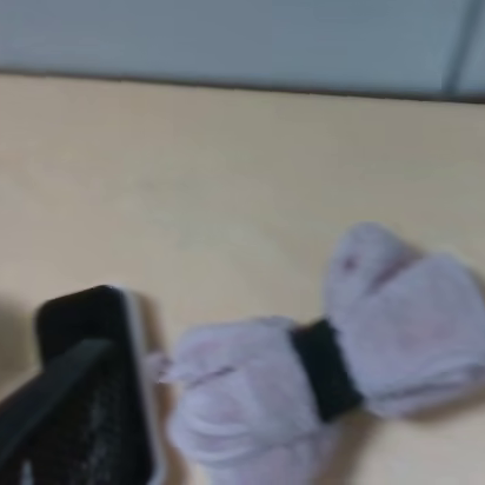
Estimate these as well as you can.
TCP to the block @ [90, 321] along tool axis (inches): 12
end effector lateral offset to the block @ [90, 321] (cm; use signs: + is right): -16
